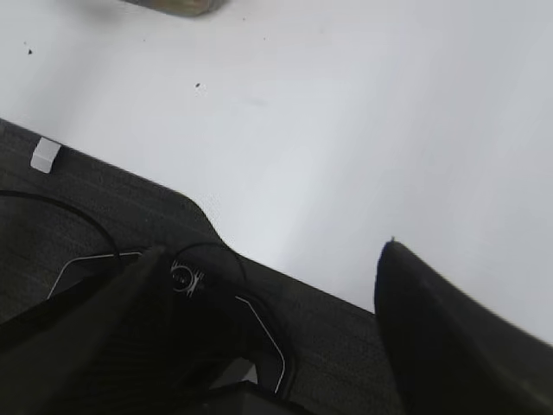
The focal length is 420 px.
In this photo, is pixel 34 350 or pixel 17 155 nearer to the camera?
pixel 34 350

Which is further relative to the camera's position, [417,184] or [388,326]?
[417,184]

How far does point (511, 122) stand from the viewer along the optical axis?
1.000 ft

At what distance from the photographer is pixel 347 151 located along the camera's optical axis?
312 mm

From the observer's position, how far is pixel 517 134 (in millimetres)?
303

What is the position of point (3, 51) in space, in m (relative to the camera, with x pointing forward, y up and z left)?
(0.353, 0.116, 0.227)

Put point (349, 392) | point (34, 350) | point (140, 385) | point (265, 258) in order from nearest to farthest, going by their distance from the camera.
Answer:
1. point (34, 350)
2. point (140, 385)
3. point (265, 258)
4. point (349, 392)

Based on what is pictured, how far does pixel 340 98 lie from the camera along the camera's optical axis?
1.052 ft

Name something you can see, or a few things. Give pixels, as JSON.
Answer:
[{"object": "thin black cable", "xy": [89, 219]}]

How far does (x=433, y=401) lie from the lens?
0.277 feet

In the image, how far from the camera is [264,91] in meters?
0.328

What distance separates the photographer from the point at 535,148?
30.0 centimetres

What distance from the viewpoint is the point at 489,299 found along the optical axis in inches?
11.12

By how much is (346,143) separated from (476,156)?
92 mm

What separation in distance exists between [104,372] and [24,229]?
4.302ft

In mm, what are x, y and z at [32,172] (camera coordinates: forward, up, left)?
(1217, 55, 700)

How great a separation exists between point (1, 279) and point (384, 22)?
125.2 cm

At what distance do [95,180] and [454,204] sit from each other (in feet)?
3.598
